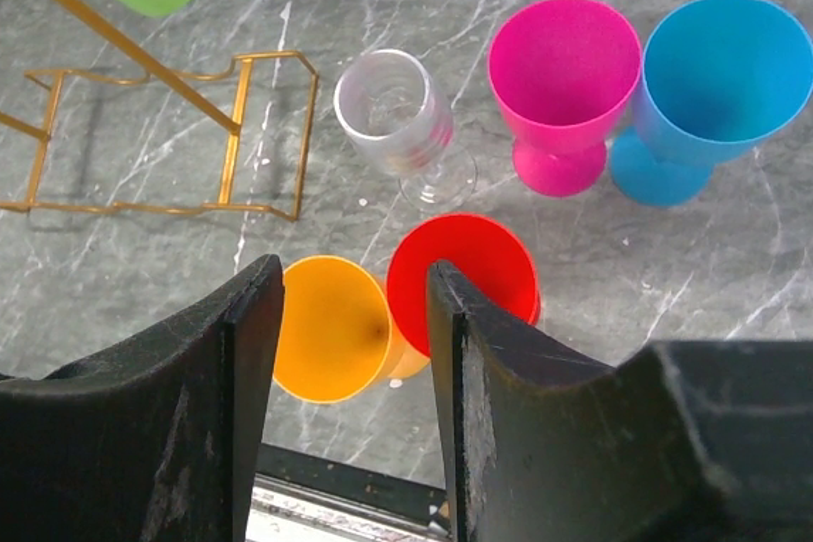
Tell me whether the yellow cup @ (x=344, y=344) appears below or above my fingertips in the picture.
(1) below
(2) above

1

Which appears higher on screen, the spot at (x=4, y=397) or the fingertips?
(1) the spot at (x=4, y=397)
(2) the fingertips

2

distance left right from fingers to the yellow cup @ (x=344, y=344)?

0.8 in left.

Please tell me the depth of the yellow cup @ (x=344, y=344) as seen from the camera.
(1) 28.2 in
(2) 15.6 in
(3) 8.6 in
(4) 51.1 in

2

